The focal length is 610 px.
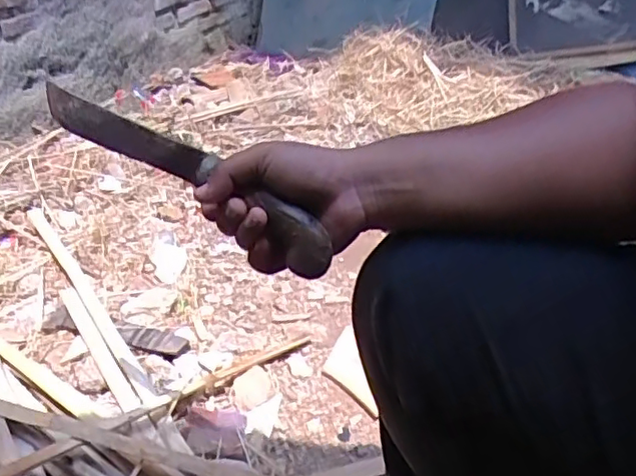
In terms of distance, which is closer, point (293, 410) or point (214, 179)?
point (214, 179)

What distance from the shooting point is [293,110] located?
2170 mm

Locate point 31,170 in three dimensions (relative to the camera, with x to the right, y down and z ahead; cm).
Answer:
(-70.7, -16.7, 146.9)

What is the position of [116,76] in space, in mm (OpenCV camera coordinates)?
(-728, -586, 2174)

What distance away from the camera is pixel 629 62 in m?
2.533

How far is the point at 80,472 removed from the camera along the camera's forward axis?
732 mm

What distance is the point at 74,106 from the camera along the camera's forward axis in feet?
1.873

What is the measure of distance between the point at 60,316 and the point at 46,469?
33.6 cm

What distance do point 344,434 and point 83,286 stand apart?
0.544 m

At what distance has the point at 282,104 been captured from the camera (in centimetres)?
218.0

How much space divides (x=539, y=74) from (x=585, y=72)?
0.255m

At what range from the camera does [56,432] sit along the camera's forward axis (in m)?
0.745

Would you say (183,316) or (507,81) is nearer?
(183,316)

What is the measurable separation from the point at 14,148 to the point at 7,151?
0.025 metres

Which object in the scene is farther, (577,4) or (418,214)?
(577,4)

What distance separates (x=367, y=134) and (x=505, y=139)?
159.1 centimetres

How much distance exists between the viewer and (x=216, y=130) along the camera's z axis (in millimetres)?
1800

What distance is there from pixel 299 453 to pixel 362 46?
2118 millimetres

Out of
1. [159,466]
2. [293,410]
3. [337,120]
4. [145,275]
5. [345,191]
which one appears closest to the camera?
[345,191]

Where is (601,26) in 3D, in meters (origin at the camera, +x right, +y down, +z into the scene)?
(1.116, -0.837, 2.502)

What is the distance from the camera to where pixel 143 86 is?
7.363 feet

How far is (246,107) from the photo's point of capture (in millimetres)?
1988

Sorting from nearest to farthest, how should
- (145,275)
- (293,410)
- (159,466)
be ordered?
1. (159,466)
2. (293,410)
3. (145,275)
